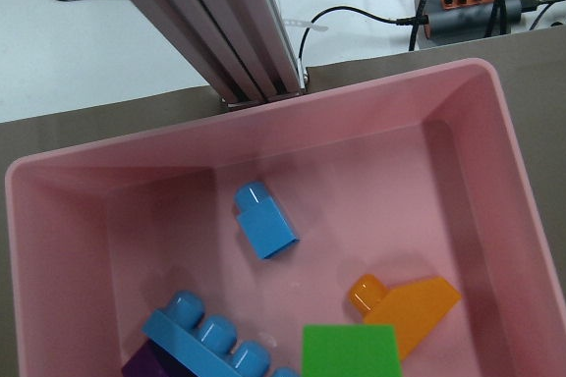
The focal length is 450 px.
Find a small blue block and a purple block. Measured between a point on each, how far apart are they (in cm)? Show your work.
Small blue block: pixel (266, 228), depth: about 34.5 cm
Purple block: pixel (152, 374), depth: about 33.6 cm
Difference across the image: about 13.6 cm
Depth difference = 34.5 - 33.6 = 0.9 cm
Straight-line distance = sqrt(difference across the image^2 + depth difference^2) = sqrt(13.6^2 + 0.9^2) = 13.6 cm
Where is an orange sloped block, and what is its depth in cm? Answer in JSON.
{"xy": [413, 306], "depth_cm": 32.0}
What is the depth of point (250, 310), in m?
0.365
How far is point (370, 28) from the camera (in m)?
0.513
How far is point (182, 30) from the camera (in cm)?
24.9
